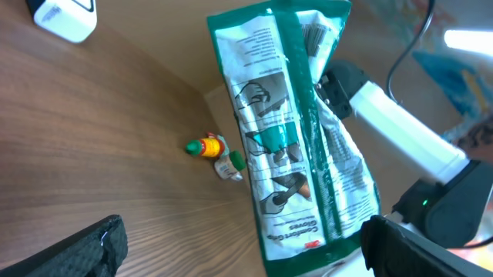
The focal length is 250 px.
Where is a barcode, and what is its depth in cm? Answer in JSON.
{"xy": [313, 30], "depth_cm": 23.3}
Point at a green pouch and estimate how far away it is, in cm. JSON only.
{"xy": [274, 51], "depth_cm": 23.3}
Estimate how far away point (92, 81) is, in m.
0.454
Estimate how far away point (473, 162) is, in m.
0.339
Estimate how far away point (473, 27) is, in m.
1.819
